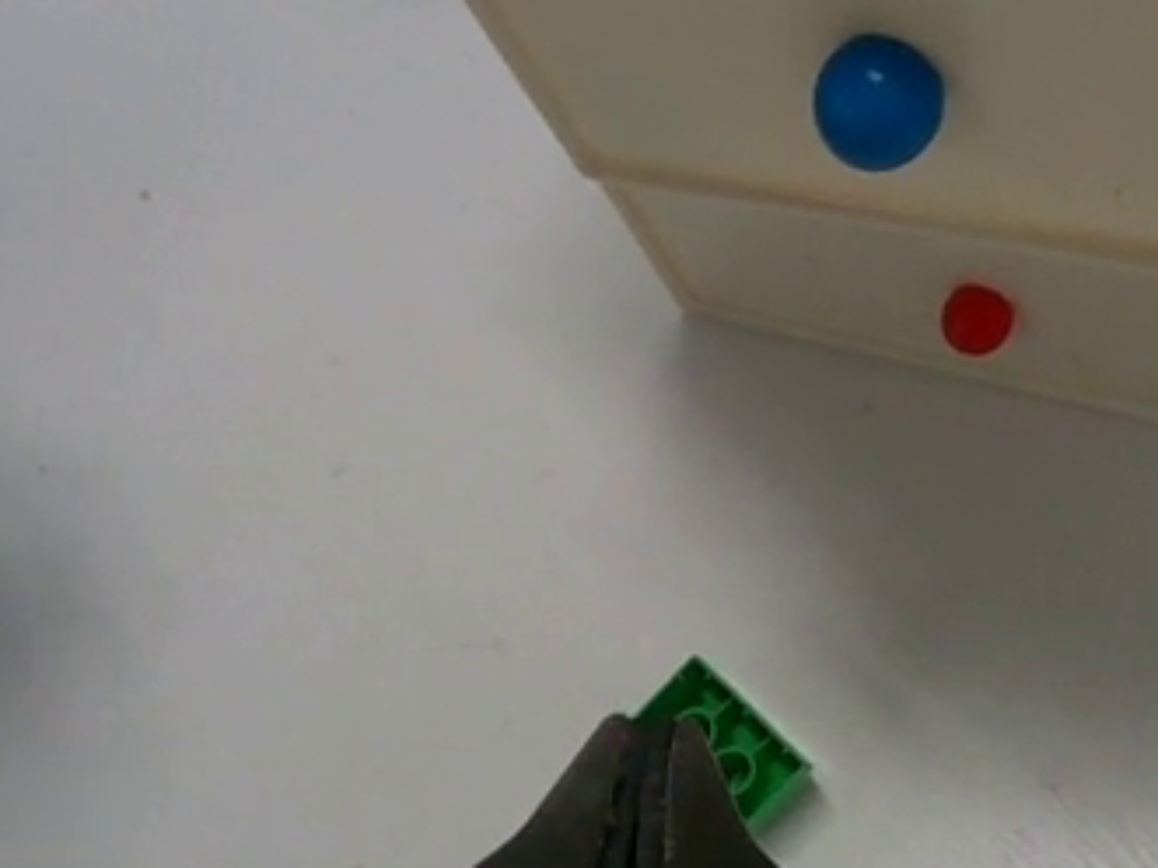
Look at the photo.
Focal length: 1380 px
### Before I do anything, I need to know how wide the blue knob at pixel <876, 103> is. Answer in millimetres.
About 19 millimetres.

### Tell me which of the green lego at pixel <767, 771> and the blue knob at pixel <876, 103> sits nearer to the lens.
The blue knob.

